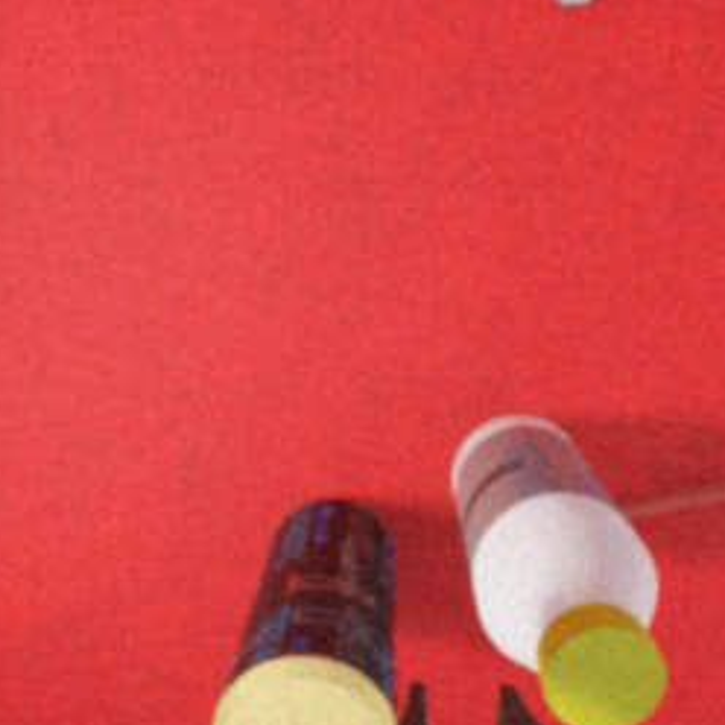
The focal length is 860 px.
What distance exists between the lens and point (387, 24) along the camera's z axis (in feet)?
1.058

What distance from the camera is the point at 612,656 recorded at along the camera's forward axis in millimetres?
203

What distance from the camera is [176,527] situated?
0.364 meters

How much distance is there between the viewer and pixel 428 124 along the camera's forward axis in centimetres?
32.9

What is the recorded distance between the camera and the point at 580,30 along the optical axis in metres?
0.321

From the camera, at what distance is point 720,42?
1.050ft

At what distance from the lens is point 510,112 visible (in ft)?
1.073
